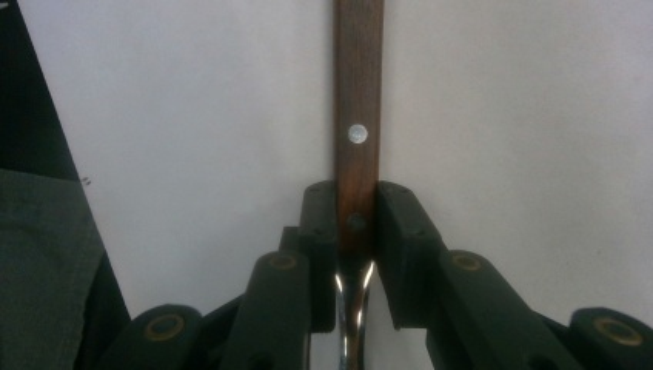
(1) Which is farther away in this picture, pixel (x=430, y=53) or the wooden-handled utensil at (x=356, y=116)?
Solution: pixel (x=430, y=53)
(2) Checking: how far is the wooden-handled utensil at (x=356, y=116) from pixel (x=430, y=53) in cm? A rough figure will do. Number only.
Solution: 4
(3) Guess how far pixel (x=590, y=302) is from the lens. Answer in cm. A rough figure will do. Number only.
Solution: 11
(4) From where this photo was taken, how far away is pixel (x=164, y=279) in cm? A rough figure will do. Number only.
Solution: 11
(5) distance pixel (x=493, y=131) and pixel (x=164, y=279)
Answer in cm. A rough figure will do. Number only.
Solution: 12
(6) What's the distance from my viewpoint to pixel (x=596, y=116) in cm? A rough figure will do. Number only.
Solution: 11
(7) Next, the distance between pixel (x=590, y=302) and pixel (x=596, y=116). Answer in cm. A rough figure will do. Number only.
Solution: 6
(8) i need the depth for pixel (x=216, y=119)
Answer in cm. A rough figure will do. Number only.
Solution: 11
